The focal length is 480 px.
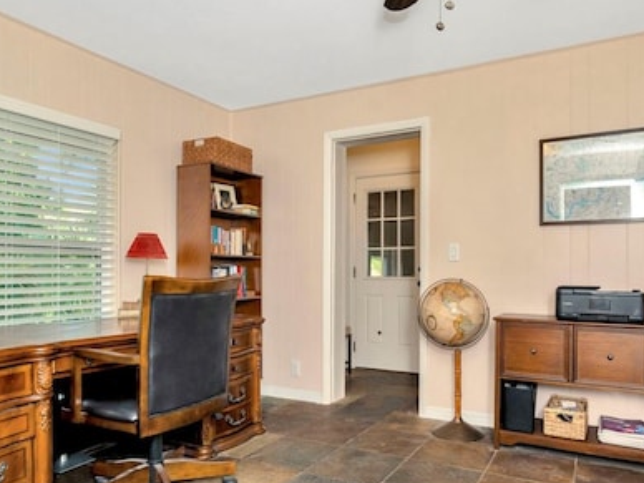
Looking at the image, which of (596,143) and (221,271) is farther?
(221,271)

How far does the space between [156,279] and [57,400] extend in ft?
3.82

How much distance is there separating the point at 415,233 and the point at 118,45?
2.96m

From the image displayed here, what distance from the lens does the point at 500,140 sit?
312 cm

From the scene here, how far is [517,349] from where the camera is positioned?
2630 mm

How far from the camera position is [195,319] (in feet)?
6.75

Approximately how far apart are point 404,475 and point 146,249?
6.82ft

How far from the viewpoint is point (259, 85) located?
3.67 meters

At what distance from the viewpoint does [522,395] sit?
2642 mm

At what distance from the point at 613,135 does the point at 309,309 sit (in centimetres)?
240

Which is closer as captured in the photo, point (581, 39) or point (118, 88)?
point (581, 39)

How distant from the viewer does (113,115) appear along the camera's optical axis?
3.30m

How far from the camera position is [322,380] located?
369 cm

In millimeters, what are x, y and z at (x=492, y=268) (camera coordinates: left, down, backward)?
(-1134, 180, -3092)

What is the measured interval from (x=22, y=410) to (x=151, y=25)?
209cm

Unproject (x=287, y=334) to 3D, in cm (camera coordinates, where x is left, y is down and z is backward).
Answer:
(27, 77, -389)

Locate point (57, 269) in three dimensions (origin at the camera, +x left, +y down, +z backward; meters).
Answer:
(1.56, 0.18, -2.96)

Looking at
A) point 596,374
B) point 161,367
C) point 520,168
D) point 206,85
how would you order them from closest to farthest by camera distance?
point 161,367 → point 596,374 → point 520,168 → point 206,85

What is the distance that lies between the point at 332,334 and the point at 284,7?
2.28 m

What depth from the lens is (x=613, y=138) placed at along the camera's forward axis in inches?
108

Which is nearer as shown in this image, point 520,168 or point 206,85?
point 520,168

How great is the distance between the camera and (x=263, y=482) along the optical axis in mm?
2283

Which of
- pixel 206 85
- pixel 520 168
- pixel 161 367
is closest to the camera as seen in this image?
pixel 161 367
